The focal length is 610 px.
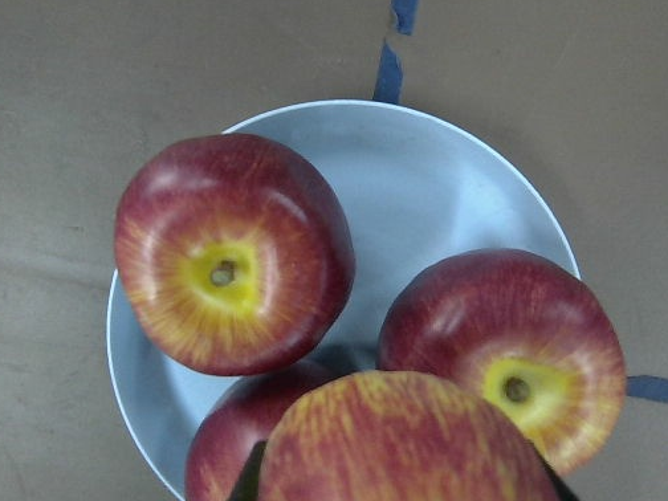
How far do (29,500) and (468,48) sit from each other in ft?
0.88

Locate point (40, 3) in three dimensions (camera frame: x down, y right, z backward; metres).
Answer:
(-0.097, -0.114, -0.240)

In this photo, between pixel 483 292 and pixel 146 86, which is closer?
pixel 483 292

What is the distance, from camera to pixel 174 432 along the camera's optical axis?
0.829 ft

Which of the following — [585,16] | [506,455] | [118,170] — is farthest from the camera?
[118,170]

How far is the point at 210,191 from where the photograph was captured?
0.578 feet

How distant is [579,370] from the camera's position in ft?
0.58

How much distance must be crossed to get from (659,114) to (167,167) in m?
0.18

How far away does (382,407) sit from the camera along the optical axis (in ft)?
0.38

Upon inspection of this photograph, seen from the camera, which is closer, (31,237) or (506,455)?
(506,455)

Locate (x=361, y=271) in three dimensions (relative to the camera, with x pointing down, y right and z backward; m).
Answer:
(0.008, 0.011, -0.243)

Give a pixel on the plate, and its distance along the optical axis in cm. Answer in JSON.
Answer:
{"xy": [443, 180], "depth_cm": 23.2}

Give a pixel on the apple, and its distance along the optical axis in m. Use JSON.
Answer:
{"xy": [410, 481], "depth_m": 0.103}

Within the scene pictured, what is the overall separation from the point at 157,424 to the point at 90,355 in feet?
0.14

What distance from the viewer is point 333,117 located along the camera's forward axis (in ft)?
0.73

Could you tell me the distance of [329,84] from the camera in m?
0.24

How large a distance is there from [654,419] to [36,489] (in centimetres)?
26.6

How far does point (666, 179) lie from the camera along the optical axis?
0.23 m

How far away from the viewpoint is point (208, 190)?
17.6cm
